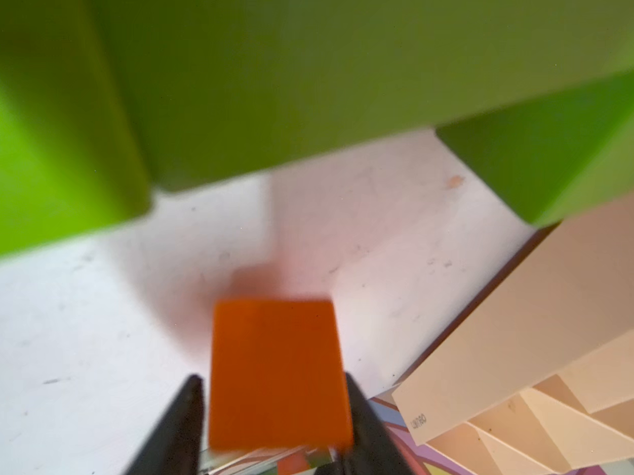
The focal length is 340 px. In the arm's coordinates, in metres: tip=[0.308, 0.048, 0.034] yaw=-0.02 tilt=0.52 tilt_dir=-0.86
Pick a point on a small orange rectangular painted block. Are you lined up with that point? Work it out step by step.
Small orange rectangular painted block: at (277, 355)
Where the gripper would land: (247, 305)
Offset right in the image ~ 0.002 m
Offset up in the image ~ 0.021 m, after correcting for the viewing angle (in raw pixels, the point is below the landing spot)
Image right, in the arm's axes = (cos(yaw), sin(yaw)) = (cos(-0.02), sin(-0.02)) = (1.000, -0.020)
Image up, in the arm's axes = (-sin(yaw), cos(yaw)) = (0.020, 1.000)
Move = offset right * image right + offset up * image up = 0.002 * (1.000, -0.020) + 0.021 * (0.020, 1.000) = (0.002, 0.021) m
Target = tip + move = (0.308, 0.048) + (0.002, 0.021) = (0.310, 0.069) m
Distance to move = sqrt(0.002**2 + 0.021**2) = 0.021 m
Lined up (within 0.02 m)? 0.021 >= 0.02, so no
